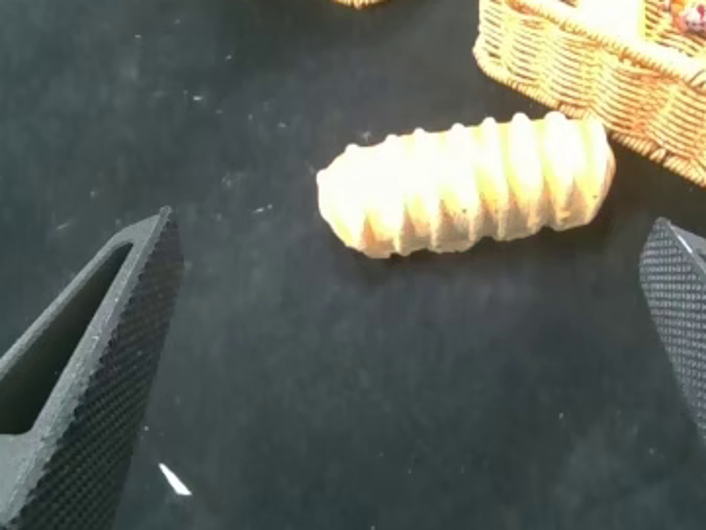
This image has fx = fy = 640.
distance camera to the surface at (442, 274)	12.5 inches
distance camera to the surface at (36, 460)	3.0 inches
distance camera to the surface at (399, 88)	14.8 inches
